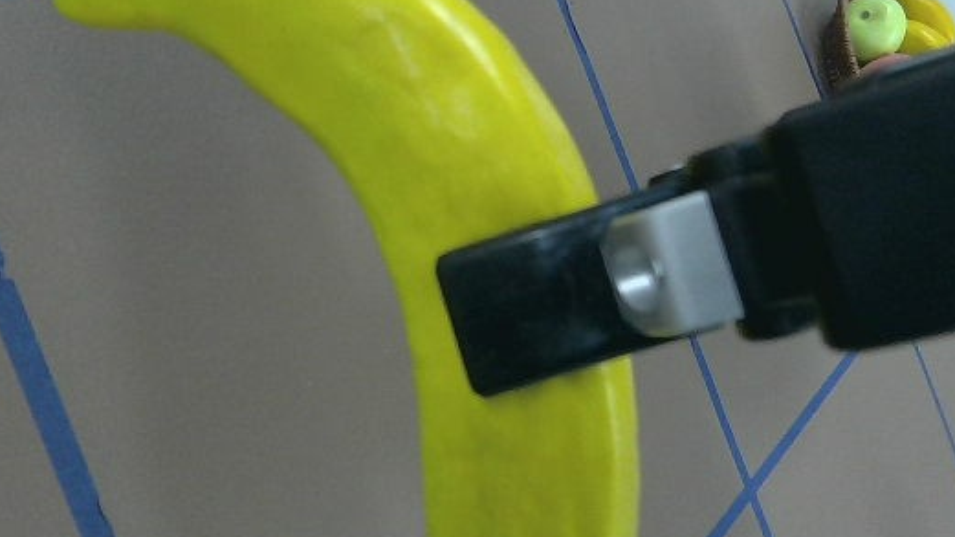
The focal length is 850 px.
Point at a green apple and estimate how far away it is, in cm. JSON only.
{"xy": [875, 15], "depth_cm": 90.1}
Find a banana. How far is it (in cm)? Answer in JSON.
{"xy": [921, 6], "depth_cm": 94.4}
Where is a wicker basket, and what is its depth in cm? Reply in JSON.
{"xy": [838, 57], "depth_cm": 89.5}
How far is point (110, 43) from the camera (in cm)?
33.7
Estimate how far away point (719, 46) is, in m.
0.74
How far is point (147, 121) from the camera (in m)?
0.34
